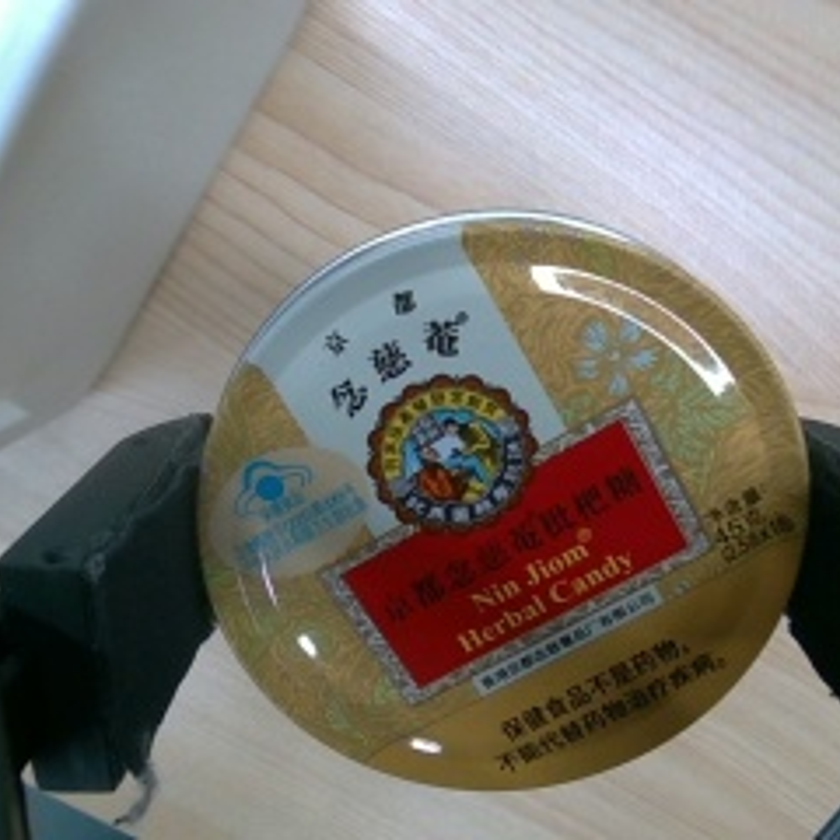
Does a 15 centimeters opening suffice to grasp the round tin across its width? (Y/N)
Y

